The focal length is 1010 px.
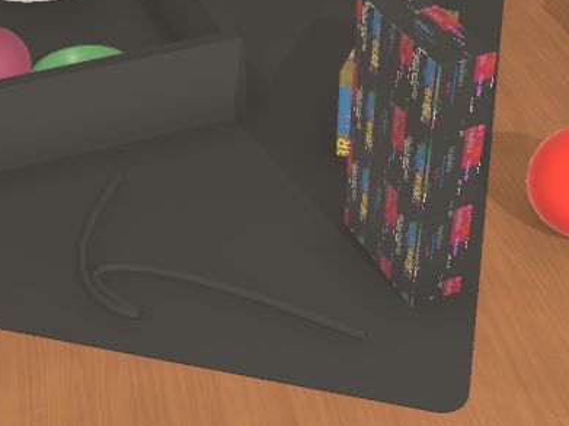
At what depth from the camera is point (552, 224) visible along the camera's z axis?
2.320 feet

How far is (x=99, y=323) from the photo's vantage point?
65.1 cm

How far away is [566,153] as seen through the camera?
0.686m

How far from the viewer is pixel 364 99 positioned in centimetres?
64.7

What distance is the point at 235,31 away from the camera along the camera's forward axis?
2.603ft

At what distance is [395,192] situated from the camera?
64.3 centimetres

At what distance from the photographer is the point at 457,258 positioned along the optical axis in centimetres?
65.8

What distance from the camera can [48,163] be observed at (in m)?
0.782
